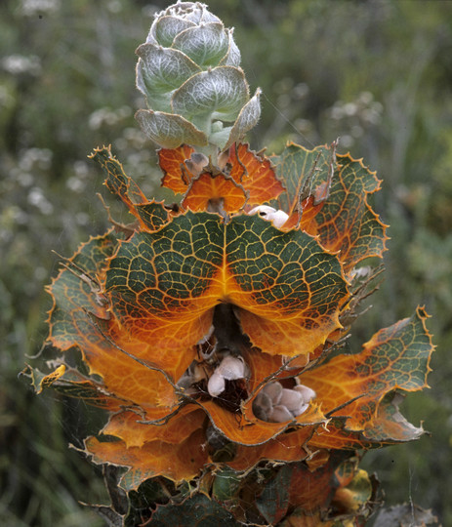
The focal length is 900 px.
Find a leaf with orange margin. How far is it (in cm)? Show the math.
Pixel: (226, 273)
Edge pixels: (106, 277), (347, 291)
Apparent span = √((347 - 106)² + (291 - 277)²) = 241 px
Physical span ≈ 11.5 cm
Distance = focal length × physical span / apparent span = 900 × 11.5 / 241 = 42.9 cm
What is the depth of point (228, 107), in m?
0.457
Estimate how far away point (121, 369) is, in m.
0.483
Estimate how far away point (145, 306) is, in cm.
43.8
